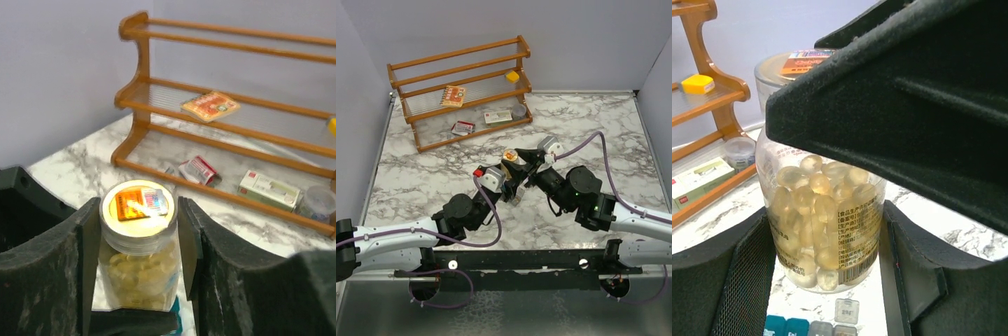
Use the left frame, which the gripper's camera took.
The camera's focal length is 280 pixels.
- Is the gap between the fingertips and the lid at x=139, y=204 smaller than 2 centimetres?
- Yes
